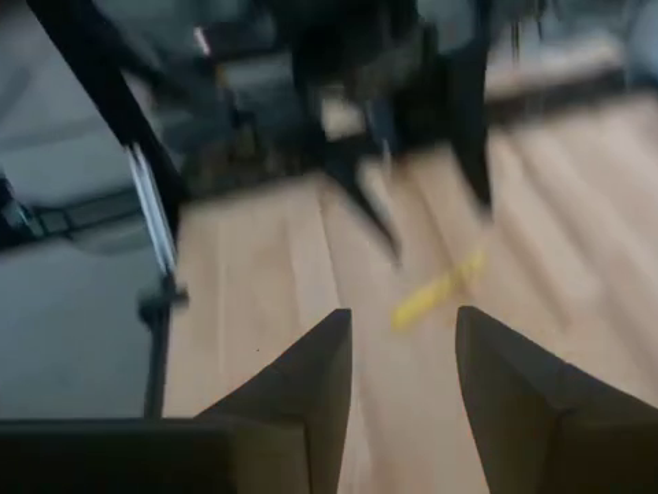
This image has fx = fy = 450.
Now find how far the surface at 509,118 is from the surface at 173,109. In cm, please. Around 57.7 cm
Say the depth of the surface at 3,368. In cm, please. Around 158.1 cm
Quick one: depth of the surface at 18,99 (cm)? Around 318.8 cm
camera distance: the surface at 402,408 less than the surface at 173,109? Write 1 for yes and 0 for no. 0
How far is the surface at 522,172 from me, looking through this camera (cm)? Around 57.8 cm
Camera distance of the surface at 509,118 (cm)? Around 64.2 cm
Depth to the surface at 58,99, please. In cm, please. Around 307.2 cm
